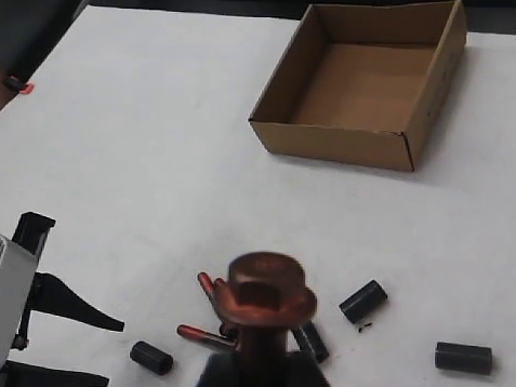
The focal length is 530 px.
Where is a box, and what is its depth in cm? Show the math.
Location: (357, 88)
Edge pixels: (278, 64), (448, 88)
Apparent size = √((448 − 278)² + (88 − 64)²) = 172 px
Actual size ≈ 15.9 cm
Depth = focal length × actual size / apparent size = 530 × 15.9 / 172 = 49.0 cm
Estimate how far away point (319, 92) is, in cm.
54.6
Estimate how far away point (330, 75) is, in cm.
55.3
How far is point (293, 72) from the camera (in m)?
0.53
